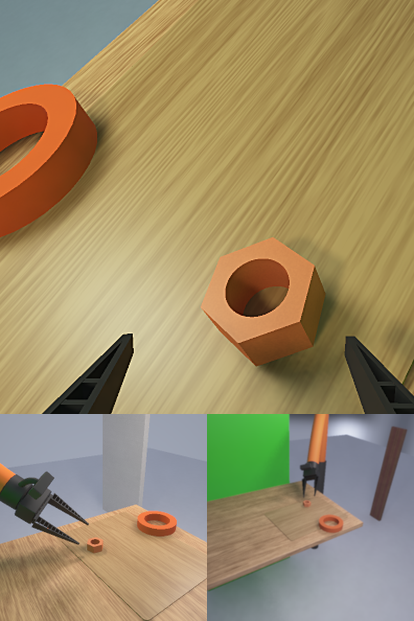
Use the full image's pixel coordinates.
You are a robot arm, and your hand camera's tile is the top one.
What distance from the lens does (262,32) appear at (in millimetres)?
330

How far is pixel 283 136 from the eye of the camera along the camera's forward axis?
254 millimetres

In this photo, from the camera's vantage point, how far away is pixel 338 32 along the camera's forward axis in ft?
0.973

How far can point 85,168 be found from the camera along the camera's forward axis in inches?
11.90

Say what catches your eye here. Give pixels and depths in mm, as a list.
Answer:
- nut (254, 277): 192 mm

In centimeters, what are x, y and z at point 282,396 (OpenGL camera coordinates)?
(2.6, -6.6, -16.7)

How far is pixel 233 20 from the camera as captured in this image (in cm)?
35.5

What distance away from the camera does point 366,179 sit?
21.5 cm

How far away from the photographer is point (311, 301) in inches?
6.70

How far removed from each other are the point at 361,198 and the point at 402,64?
93mm

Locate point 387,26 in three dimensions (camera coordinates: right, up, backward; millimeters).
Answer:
(105, 105, -282)

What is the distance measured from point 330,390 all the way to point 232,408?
35mm

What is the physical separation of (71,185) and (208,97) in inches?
3.84

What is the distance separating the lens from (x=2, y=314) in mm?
249
